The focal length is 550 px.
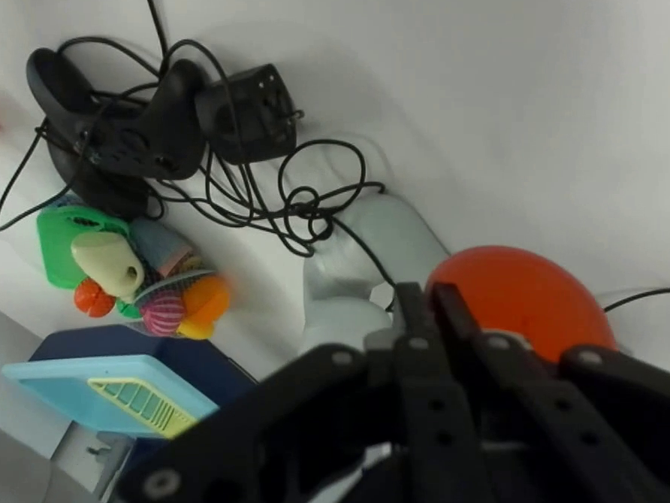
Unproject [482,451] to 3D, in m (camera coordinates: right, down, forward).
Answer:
(0.023, 0.031, 0.087)

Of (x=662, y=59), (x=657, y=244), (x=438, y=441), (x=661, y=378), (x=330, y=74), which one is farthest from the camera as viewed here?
(x=657, y=244)

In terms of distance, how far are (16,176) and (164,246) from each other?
17.3 centimetres

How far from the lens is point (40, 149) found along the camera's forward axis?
1.841 ft

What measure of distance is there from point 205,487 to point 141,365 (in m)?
0.68

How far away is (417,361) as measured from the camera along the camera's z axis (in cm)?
12.1

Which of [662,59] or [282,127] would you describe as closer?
[662,59]

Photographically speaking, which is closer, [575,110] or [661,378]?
[661,378]

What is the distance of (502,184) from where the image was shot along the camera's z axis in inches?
17.17

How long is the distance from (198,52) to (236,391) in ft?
1.79

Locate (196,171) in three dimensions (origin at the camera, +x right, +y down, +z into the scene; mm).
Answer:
(-122, -70, 482)

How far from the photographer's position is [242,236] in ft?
1.94

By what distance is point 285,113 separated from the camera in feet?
1.35

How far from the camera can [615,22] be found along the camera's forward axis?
32.1 centimetres

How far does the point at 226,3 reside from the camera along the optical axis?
379 mm

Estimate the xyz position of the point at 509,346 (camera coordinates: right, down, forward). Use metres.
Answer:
(0.040, 0.022, 0.127)

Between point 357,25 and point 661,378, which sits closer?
point 661,378

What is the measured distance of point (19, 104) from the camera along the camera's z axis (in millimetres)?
523

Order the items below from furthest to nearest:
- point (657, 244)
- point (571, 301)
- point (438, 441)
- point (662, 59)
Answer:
point (657, 244) → point (662, 59) → point (571, 301) → point (438, 441)

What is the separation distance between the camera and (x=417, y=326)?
0.452ft

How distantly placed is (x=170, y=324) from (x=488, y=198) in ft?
1.27

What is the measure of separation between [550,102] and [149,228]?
0.41 meters

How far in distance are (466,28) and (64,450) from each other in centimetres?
112.4
